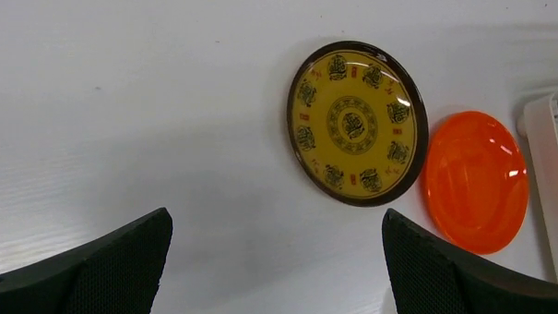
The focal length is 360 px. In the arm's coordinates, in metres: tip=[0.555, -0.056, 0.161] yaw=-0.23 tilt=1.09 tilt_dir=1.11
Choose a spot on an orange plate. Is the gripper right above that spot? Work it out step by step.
Orange plate: pixel (476, 179)
Going straight down, the gripper lands at: (206, 221)
Offset right in the image ≈ 0.287 m
Offset up in the image ≈ 0.051 m
Image right, in the arm's axes = (cos(yaw), sin(yaw)) = (cos(-0.23), sin(-0.23)) = (0.974, -0.228)
Image up, in the arm's axes = (-sin(yaw), cos(yaw)) = (0.228, 0.974)
Move = offset right * image right + offset up * image up = 0.287 * (0.974, -0.228) + 0.051 * (0.228, 0.974) = (0.291, -0.016) m
New position = tip + move = (0.555, -0.056) + (0.291, -0.016) = (0.846, -0.072) m
Length of the move = sqrt(0.291^2 + (-0.016)^2) = 0.291 m
Lined up (within 0.02 m)? 0.291 >= 0.02, so no
